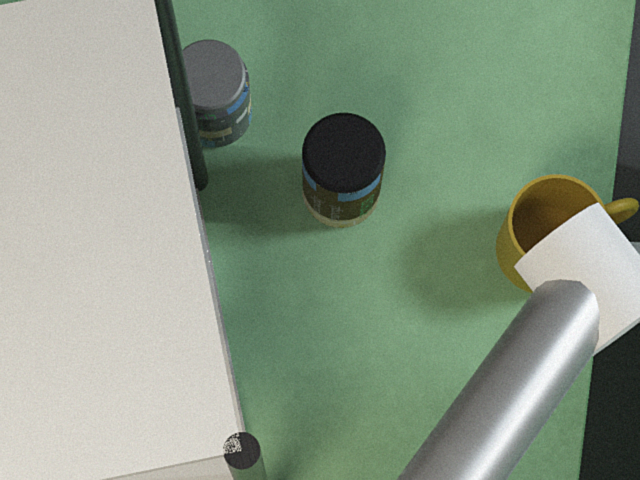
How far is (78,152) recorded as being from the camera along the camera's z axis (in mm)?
1009

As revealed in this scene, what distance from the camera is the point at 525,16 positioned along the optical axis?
1515 millimetres

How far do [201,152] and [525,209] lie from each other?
0.935 ft

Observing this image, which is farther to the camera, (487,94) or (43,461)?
(487,94)

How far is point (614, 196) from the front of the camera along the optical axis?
7.459ft

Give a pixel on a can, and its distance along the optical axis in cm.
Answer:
[342, 169], 135.5 cm

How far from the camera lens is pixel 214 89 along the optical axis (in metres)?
1.386

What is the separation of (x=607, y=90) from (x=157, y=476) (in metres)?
0.558

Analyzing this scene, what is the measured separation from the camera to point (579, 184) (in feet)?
4.543

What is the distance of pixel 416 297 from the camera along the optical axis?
4.777 ft

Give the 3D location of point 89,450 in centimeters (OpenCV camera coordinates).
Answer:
(-12.9, 11.7, 96.9)

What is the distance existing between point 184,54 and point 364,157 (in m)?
0.170

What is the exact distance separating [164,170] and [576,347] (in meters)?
0.261

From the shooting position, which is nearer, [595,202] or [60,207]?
[60,207]

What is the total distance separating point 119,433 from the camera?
3.186ft

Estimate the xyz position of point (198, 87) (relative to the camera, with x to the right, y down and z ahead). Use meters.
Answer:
(-0.097, -0.122, 1.386)

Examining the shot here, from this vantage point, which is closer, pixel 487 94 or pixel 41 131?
pixel 41 131

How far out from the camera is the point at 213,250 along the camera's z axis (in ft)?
4.803
